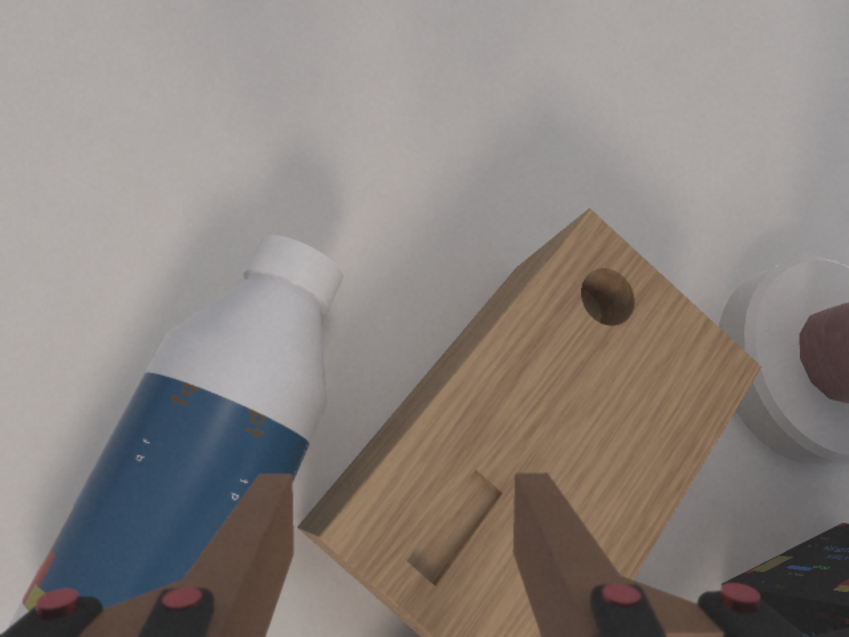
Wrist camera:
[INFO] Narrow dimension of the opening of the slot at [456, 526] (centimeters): 1.0
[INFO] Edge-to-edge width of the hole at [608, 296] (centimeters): 1.9
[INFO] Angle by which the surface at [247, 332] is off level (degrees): 29
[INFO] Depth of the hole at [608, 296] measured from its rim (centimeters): 2.1
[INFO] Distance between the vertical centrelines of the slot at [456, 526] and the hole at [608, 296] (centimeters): 8.6
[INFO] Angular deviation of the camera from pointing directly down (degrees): 21
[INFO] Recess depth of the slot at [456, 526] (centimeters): 0.4
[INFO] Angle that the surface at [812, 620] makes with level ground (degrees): 90
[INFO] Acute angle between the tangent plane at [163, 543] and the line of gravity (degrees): 87
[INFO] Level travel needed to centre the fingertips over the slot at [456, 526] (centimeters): 2.6
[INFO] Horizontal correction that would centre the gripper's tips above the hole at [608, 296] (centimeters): 10.1
